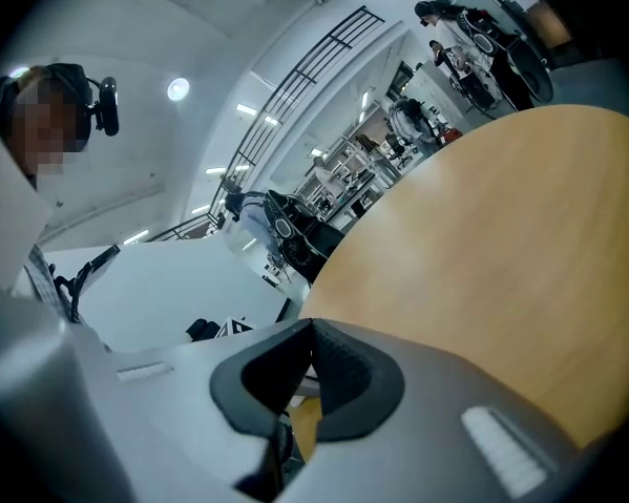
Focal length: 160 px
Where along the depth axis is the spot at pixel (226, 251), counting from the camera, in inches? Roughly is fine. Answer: 108
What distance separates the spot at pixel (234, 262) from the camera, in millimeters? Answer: 2705
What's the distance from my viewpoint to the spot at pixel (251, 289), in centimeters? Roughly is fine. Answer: 254
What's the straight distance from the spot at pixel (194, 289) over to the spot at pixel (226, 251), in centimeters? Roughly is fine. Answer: 101
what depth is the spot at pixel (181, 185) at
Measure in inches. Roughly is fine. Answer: 155
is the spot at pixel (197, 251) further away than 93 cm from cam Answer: yes
